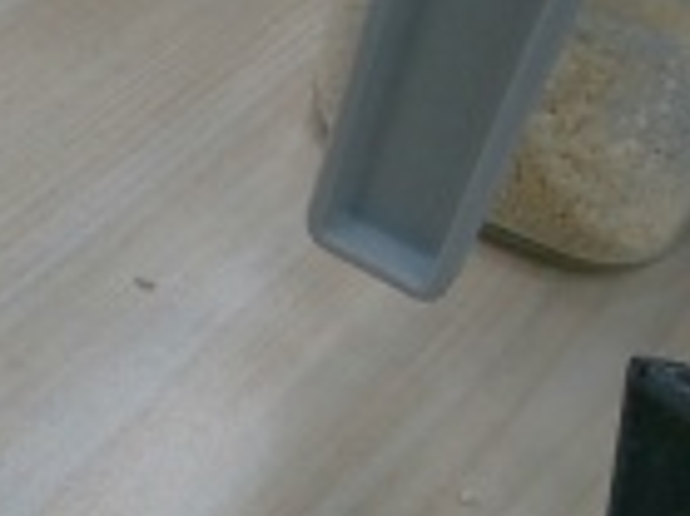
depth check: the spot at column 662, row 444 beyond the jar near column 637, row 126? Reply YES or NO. NO
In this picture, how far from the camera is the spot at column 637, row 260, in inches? 7.5 inches
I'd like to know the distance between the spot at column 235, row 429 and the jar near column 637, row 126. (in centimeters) 7.4 centimeters
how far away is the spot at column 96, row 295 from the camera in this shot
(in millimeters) 169 millimeters
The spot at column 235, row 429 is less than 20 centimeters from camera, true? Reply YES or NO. YES
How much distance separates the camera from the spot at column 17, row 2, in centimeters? 21.3 centimeters
